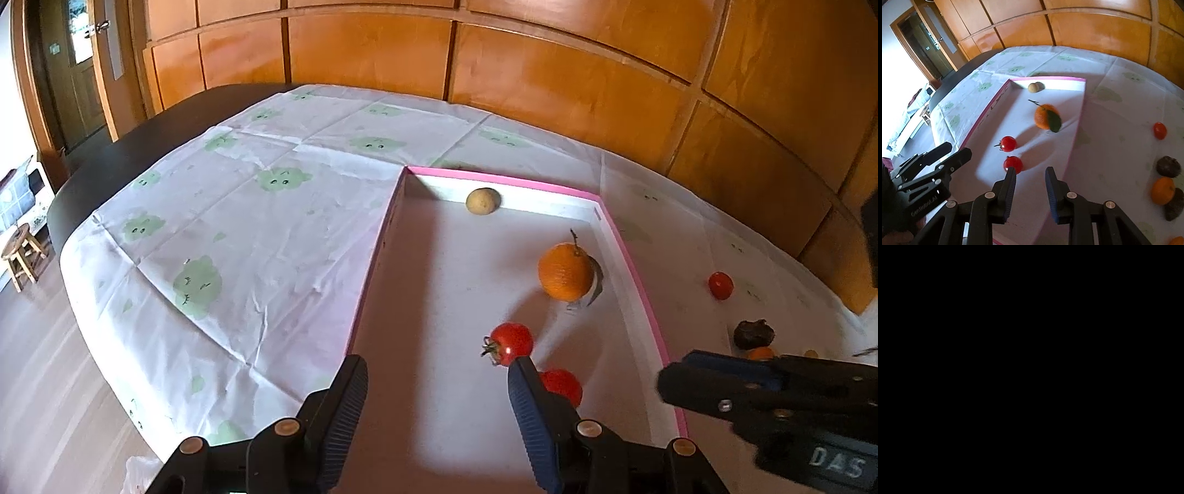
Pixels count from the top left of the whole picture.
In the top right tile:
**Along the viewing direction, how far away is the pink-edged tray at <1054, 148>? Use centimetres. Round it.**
19 centimetres

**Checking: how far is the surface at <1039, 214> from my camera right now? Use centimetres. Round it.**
14 centimetres

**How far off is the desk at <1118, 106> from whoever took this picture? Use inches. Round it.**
8 inches

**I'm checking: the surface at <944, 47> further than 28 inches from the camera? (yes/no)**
yes

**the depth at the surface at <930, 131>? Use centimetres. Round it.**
147 centimetres

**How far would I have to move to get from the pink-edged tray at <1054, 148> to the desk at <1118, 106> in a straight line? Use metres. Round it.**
0.15 metres

